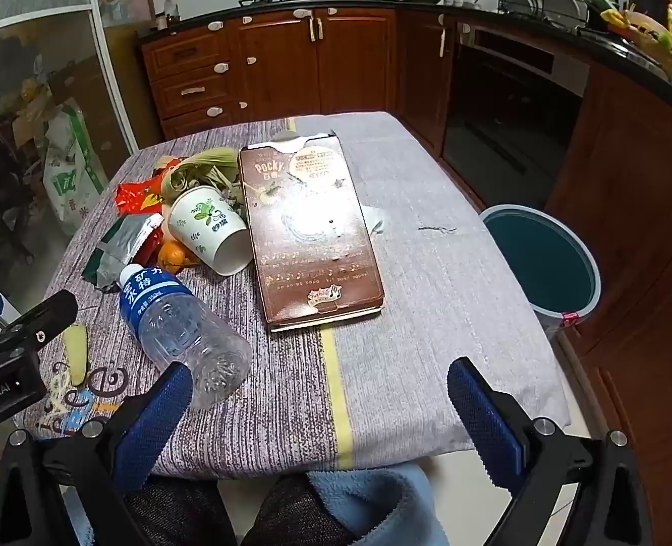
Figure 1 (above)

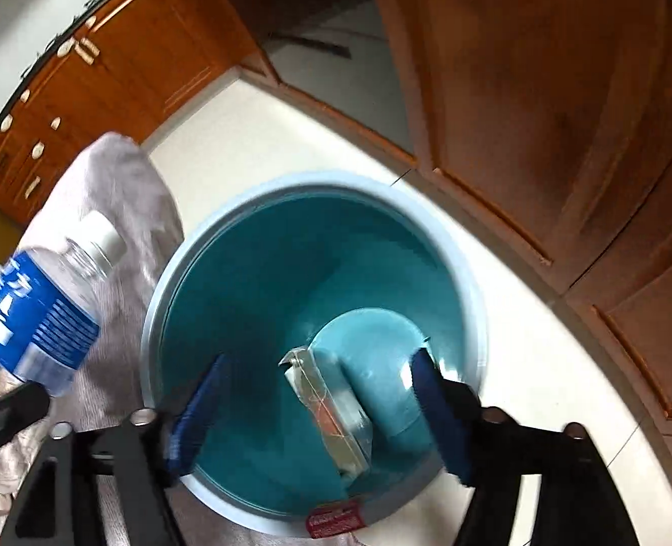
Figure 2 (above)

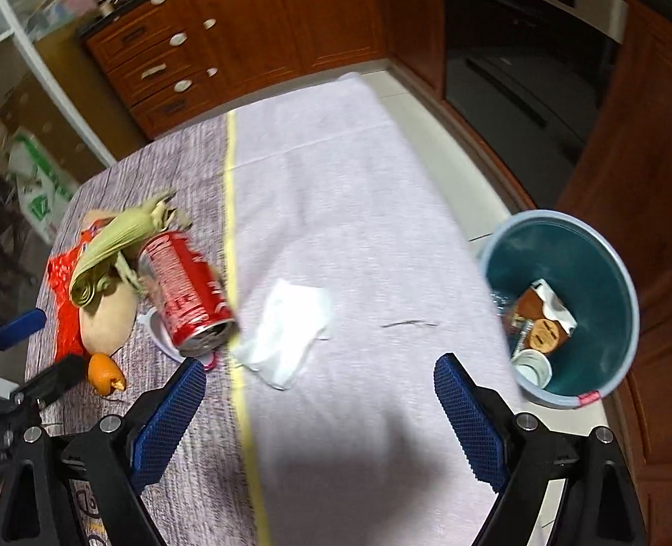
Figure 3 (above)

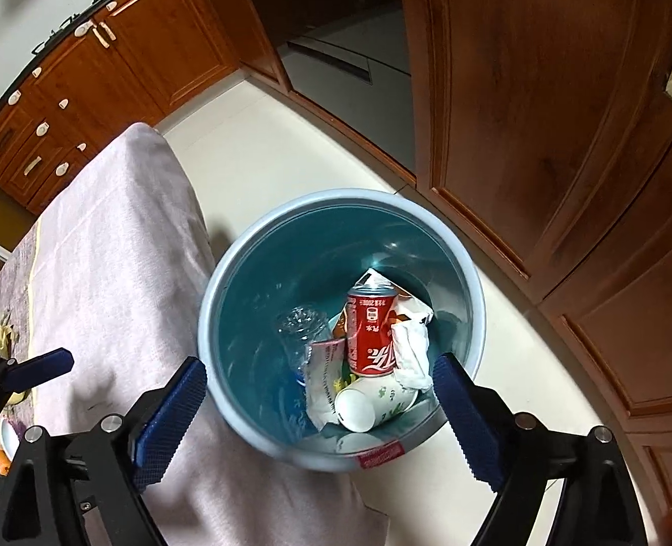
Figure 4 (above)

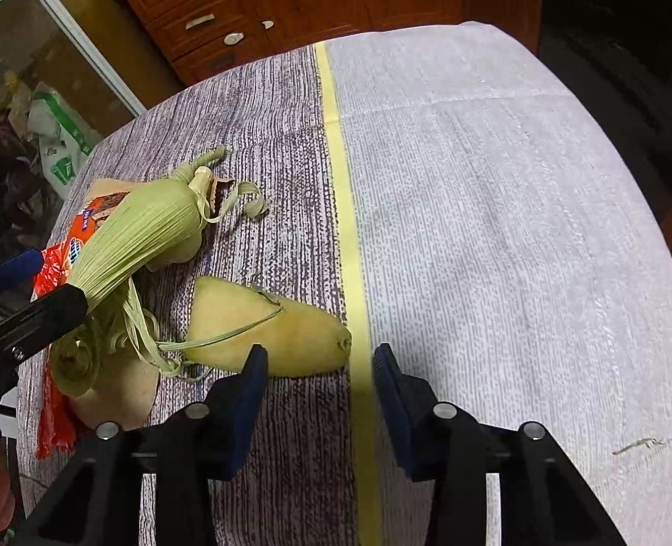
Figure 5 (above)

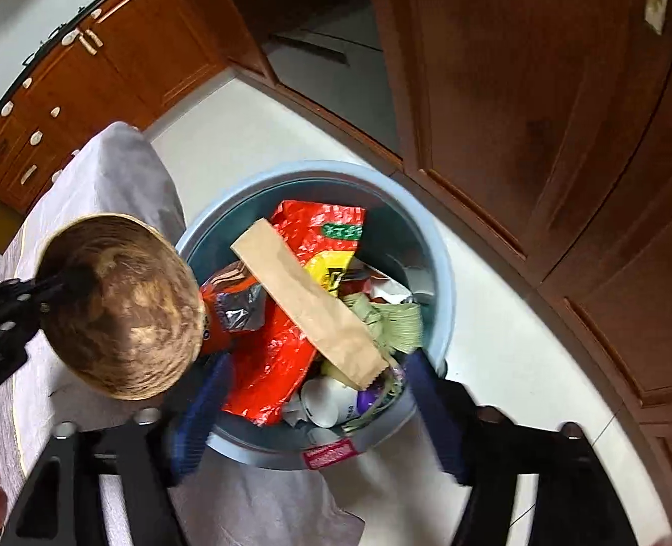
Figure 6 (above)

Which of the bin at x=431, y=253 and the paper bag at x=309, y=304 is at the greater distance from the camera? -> Farther: the paper bag
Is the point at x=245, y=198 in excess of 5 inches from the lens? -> Yes.
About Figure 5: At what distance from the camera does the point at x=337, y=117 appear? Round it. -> That's 8 inches.
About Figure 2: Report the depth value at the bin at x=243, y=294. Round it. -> It's roughly 11 inches from the lens.
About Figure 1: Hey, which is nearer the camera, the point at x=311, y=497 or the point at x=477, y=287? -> That's the point at x=311, y=497.
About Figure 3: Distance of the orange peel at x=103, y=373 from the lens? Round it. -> About 9 inches from the camera.
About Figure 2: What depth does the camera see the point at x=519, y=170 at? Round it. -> Looks like 13 inches.
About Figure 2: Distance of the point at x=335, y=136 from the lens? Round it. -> Roughly 33 inches from the viewpoint.
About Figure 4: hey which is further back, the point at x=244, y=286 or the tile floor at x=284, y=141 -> The tile floor at x=284, y=141 is farther.
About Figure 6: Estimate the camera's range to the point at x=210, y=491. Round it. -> Around 7 inches.
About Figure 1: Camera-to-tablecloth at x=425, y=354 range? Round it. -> 9 inches.
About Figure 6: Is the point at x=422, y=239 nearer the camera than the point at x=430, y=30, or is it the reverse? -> The point at x=422, y=239 is closer.
